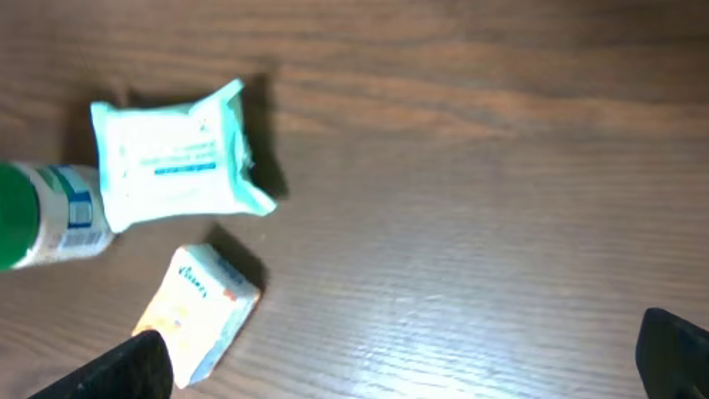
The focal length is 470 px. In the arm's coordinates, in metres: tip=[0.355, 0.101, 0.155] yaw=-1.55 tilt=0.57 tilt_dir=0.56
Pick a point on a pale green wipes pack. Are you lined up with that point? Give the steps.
Pale green wipes pack: at (172, 149)
Where the gripper would land: (488, 271)
Error right in the picture ≈ -0.185 m
Error up in the picture ≈ 0.069 m
Picture right, in the arm's axes = (cos(yaw), sin(yaw)) = (cos(-1.55), sin(-1.55)) = (0.021, -1.000)
Picture up, in the arm's axes = (-sin(yaw), cos(yaw)) = (1.000, 0.021)
Move = error right × picture right + error up × picture up = -0.185 × (0.021, -1.000) + 0.069 × (1.000, 0.021) = (0.065, 0.186) m
Goal = tip + move = (0.355, 0.101) + (0.065, 0.186) = (0.420, 0.287) m
Distance to move = √(0.065² + 0.186²) = 0.197 m
Lined up (within 0.02 m)? 0.197 ≥ 0.02, so no
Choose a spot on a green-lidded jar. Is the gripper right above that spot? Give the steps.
Green-lidded jar: at (22, 219)
Where the gripper would land: (488, 271)
Error right in the picture ≈ -0.255 m
Error up in the picture ≈ 0.025 m
Picture right, in the arm's axes = (cos(yaw), sin(yaw)) = (cos(-1.55), sin(-1.55)) = (0.021, -1.000)
Picture up, in the arm's axes = (-sin(yaw), cos(yaw)) = (1.000, 0.021)
Move = error right × picture right + error up × picture up = -0.255 × (0.021, -1.000) + 0.025 × (1.000, 0.021) = (0.020, 0.256) m
Goal = tip + move = (0.355, 0.101) + (0.020, 0.256) = (0.375, 0.357) m
Distance to move = √(0.020² + 0.256²) = 0.257 m
Lined up (within 0.02 m)? 0.257 ≥ 0.02, so no
